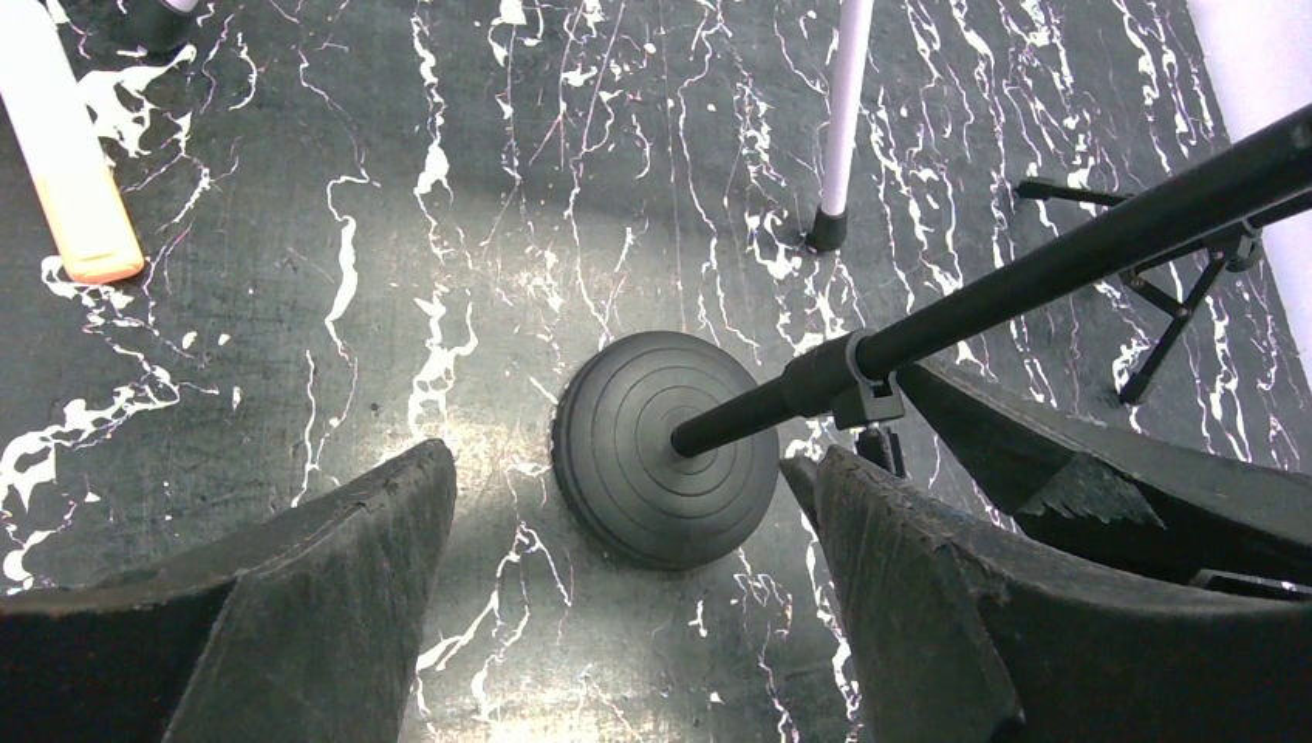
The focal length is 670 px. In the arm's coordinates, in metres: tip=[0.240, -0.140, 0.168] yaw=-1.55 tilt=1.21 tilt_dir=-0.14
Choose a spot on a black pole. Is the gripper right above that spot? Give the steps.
Black pole: at (1255, 177)
Where the gripper would land: (497, 519)
Error right in the image: about 0.075 m
Error up in the image: about 0.035 m
Image right, in the arm's axes = (cos(yaw), sin(yaw)) = (cos(-1.55), sin(-1.55)) = (0.021, -1.000)
Image up, in the arm's axes = (-sin(yaw), cos(yaw)) = (1.000, 0.021)
Move = error right * image right + error up * image up = 0.075 * (0.021, -1.000) + 0.035 * (1.000, 0.021) = (0.037, -0.074) m
Target = tip + move = (0.240, -0.140) + (0.037, -0.074) = (0.277, -0.214) m
Distance to move = sqrt(0.037^2 + (-0.074)^2) = 0.083 m
Lined up (within 0.02 m)? 0.083 >= 0.02, so no
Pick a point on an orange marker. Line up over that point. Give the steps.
Orange marker: at (93, 232)
Where the gripper would land: (497, 519)
Error right in the image: about -0.159 m
Error up in the image: about 0.096 m
Image right, in the arm's axes = (cos(yaw), sin(yaw)) = (cos(-1.55), sin(-1.55)) = (0.021, -1.000)
Image up, in the arm's axes = (-sin(yaw), cos(yaw)) = (1.000, 0.021)
Move = error right * image right + error up * image up = -0.159 * (0.021, -1.000) + 0.096 * (1.000, 0.021) = (0.093, 0.161) m
Target = tip + move = (0.240, -0.140) + (0.093, 0.161) = (0.333, 0.021) m
Distance to move = sqrt(0.093^2 + 0.161^2) = 0.186 m
Lined up to begin with (within 0.02 m)? 0.186 >= 0.02, so no
